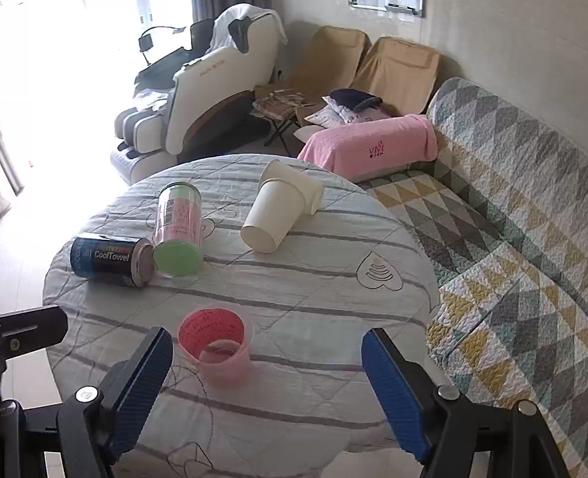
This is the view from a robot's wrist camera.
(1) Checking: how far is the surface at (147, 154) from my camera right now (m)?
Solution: 1.697 m
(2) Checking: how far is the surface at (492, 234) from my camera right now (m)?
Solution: 1.002 m
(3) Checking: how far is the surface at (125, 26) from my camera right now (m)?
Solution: 1.911 m
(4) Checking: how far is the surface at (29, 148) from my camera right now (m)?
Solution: 2.041 m
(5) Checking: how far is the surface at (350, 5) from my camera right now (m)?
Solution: 1.532 m
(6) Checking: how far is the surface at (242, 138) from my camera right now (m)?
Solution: 2.127 m
